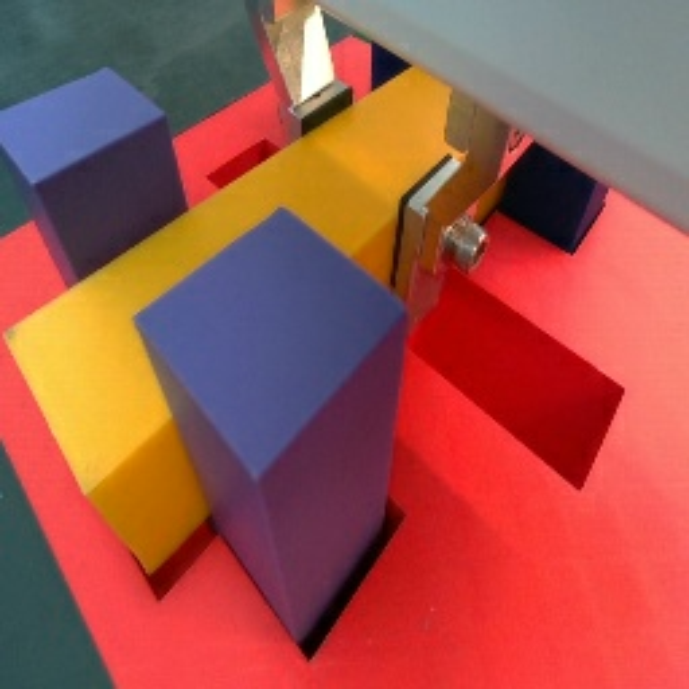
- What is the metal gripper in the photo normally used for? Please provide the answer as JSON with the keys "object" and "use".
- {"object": "metal gripper", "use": "grasping and holding objects"}
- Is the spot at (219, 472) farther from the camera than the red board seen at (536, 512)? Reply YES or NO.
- NO
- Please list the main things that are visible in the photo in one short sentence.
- The photo shows a board with rectangular holes, several upright posts, a long block, and parts of a metal gripper.
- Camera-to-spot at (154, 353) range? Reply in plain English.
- The spot at (154, 353) sits about 6.3cm away.
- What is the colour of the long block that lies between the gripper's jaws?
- The long block between the gripper's jaws is yellow.
